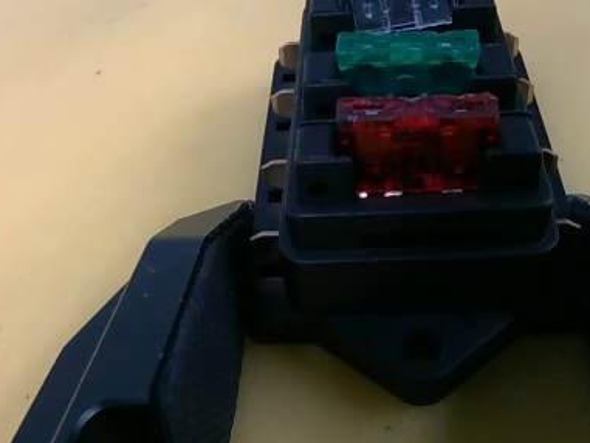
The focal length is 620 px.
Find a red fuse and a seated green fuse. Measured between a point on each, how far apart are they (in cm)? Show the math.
Red fuse: pixel (409, 146), depth: about 8.4 cm
Seated green fuse: pixel (403, 64), depth: about 9.5 cm
Gap in the image plane: about 1.3 cm
Depth gap = 9.5 - 8.4 = 1.1 cm
Distance = sqrt(gap in the image plane^2 + depth gap^2) = sqrt(1.3^2 + 1.1^2) = 1.7 cm
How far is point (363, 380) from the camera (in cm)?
8.9
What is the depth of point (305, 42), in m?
0.110
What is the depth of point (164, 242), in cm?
7.7
